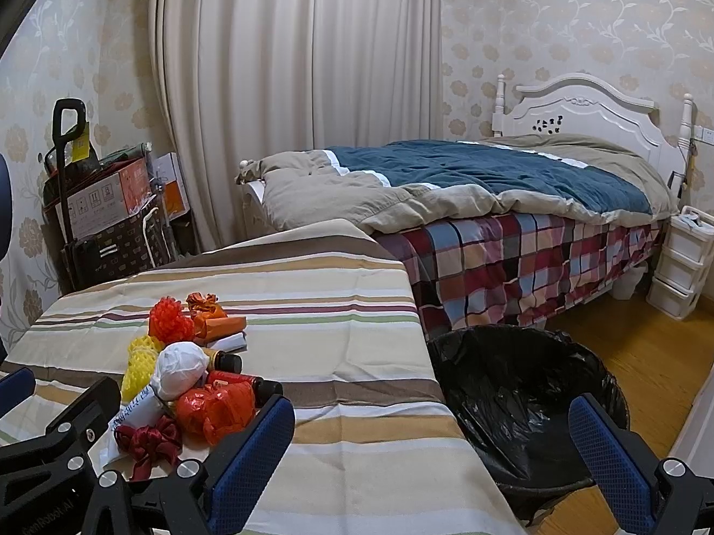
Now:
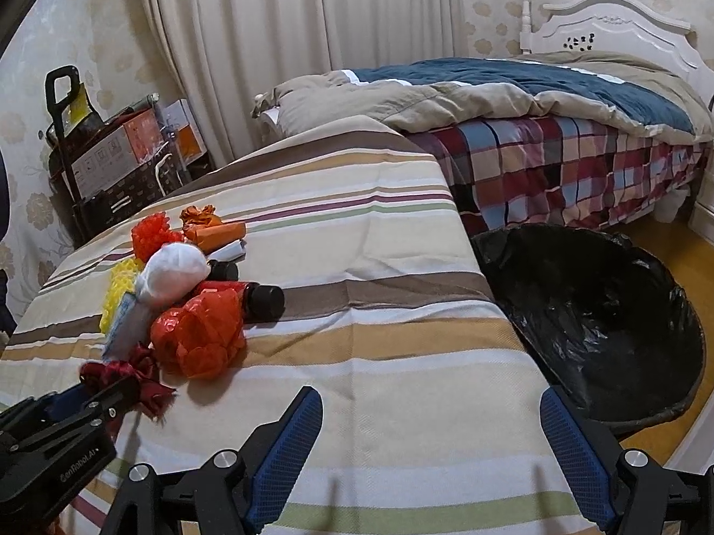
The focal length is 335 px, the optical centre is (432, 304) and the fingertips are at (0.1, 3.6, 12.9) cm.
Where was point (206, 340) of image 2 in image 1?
[231, 421]
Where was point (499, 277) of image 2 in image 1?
[454, 371]
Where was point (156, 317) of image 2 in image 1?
[180, 396]
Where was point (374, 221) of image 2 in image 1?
[354, 330]
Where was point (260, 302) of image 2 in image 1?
[265, 393]
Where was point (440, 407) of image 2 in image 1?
[404, 476]
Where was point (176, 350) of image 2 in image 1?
[202, 425]
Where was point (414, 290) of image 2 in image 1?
[385, 392]
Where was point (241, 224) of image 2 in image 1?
[241, 317]
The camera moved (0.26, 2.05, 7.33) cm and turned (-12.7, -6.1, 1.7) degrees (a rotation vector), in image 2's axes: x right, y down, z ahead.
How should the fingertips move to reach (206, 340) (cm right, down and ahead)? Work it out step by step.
Match in image 1: (231, 421)
Lens distortion: large, but it has little effect on this depth
Corrected for the turn = (231, 421) rotated by (12.7, 6.1, -1.7) degrees = (287, 343)
Parallax in x = 287 − 206 = 81 px
Pixels from centre = 287 − 432 = -145 px
Depth = (focal length × move right − pixels from centre × move ahead) ÷ parallax = (335 × 0.26 − (-145) × 7.33) ÷ 81 = (87.1 − (-1062.85)) ÷ 81 = 1149.95 ÷ 81 = 14.2 cm
Right of the camera ≈ -11.6 cm
Down from the camera ≈ 1.8 cm
Offset = (right, down, depth) − fingertips = (-11.6, 1.8, 14.2) − (0.1, 3.6, 12.9) = (-11.7, -1.8, 1.3) cm
Between the fingers? no
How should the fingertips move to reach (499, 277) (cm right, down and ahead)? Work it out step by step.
Match in image 1: (454, 371)
Lens distortion: too large to triangulate
Depth ≈ 36.7 cm
Right of the camera ≈ 7.4 cm
Down from the camera ≈ -3.1 cm
Offset = (right, down, depth) − fingertips = (7.4, -3.1, 36.7) − (0.1, 3.6, 12.9) = (7.3, -6.7, 23.8) cm
Between the fingers? no
